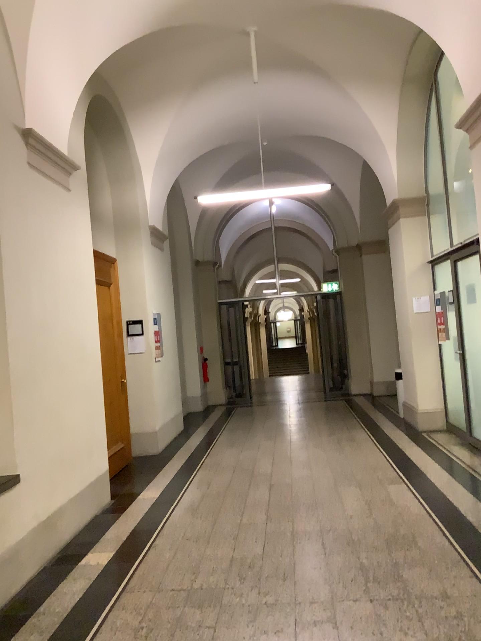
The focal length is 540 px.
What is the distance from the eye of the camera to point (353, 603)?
9.13 feet

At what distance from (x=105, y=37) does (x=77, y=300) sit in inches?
92.5

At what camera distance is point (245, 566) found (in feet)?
10.9

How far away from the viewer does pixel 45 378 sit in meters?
3.81

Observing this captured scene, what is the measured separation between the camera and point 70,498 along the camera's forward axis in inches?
161

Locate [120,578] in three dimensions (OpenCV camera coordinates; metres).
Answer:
(-0.73, 1.63, 3.30)

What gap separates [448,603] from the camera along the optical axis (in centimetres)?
272

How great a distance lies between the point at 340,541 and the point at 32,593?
1957 millimetres

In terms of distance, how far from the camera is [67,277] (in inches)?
172

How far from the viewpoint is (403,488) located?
15.0 ft

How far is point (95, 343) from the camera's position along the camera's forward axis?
490 centimetres

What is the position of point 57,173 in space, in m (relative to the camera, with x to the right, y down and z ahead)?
(-1.47, -1.14, 4.34)

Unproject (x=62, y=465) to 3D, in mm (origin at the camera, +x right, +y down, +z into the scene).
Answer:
(-1317, 1135, 3998)

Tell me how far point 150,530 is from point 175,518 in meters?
0.27

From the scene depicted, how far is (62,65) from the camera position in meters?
4.30

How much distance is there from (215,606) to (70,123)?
3.79 m

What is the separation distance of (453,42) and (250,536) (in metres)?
4.00
